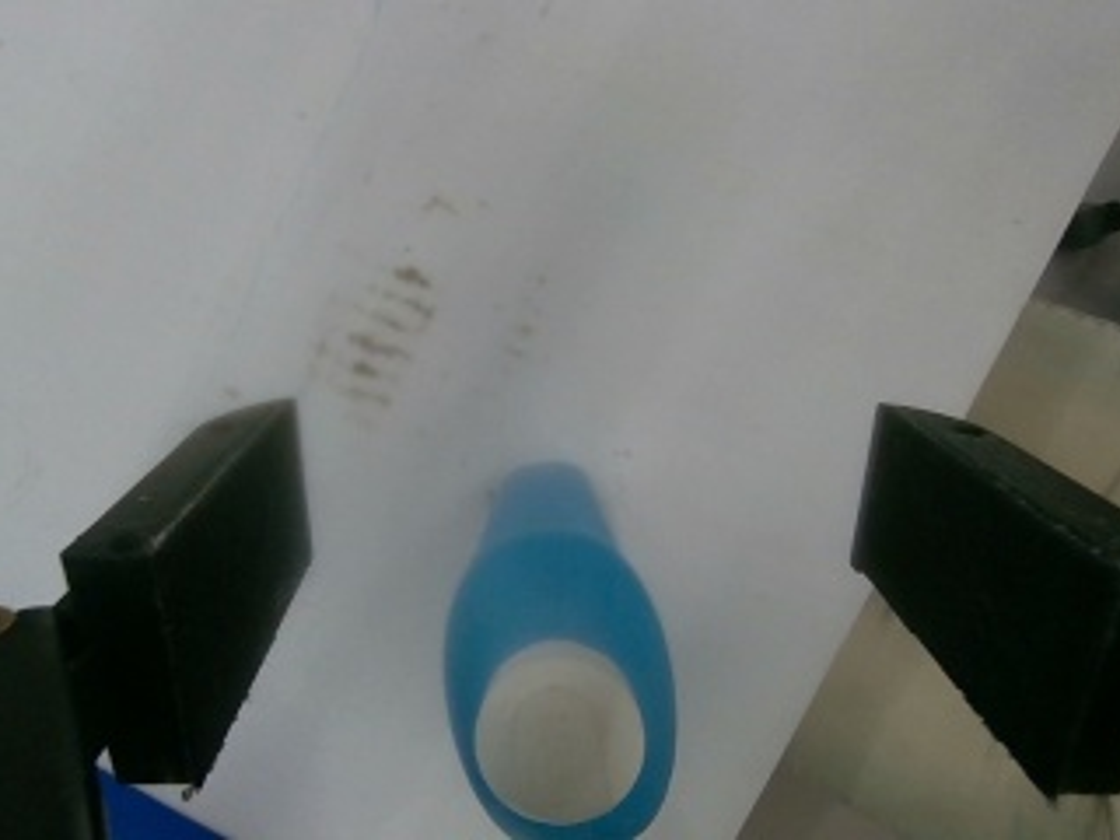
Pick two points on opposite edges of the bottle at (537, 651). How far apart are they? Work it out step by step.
True size ≈ 4.9 cm
Opposite edges: (446, 651), (666, 651)
Apparent size = 666 − 446 = 220 px
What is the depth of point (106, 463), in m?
0.34
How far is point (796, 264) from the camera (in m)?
0.32
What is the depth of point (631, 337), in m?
0.33
